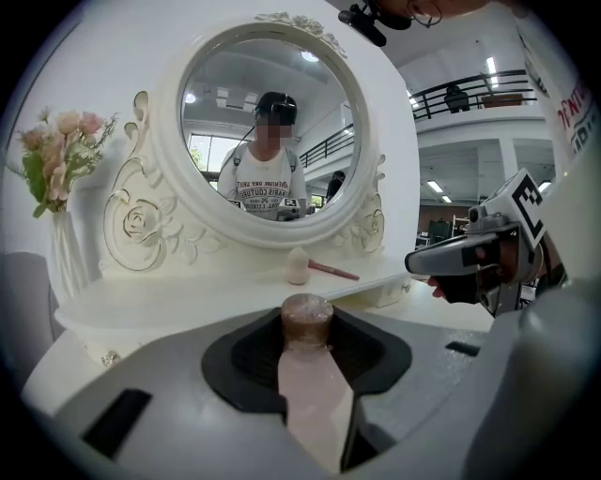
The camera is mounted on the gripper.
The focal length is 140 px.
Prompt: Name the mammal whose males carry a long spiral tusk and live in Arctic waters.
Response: The narwhal

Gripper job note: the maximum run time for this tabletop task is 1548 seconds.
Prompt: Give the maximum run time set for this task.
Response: The maximum run time is 1548 seconds.

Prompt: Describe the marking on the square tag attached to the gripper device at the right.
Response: It has a blocky black-and-white pattern like a fiducial marker.

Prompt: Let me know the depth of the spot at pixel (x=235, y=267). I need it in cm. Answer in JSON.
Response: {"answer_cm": 24.1}

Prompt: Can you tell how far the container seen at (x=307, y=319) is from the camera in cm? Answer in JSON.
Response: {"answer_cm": 7.8}

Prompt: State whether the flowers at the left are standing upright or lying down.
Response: Standing upright

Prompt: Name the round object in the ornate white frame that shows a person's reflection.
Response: A vanity mirror

